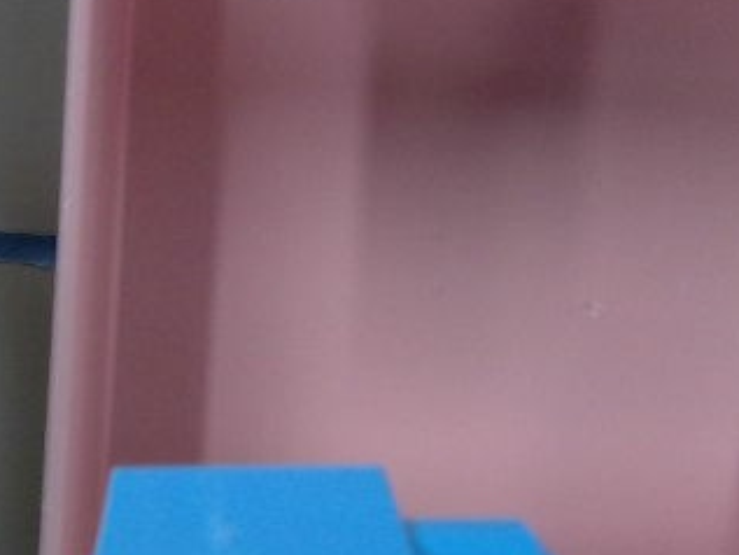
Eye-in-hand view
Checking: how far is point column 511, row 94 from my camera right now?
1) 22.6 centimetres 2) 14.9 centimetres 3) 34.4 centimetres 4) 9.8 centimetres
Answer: 3)
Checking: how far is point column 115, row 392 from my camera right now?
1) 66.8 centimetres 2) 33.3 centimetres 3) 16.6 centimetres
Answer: 2)
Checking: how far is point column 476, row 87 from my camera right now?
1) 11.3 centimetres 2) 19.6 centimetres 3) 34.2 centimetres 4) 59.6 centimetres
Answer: 3)
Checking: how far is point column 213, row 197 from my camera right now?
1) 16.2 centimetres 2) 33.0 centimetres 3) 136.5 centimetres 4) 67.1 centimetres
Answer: 2)
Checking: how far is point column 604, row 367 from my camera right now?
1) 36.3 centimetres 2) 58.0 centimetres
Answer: 1)
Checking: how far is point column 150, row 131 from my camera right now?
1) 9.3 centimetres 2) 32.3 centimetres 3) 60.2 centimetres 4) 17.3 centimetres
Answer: 2)
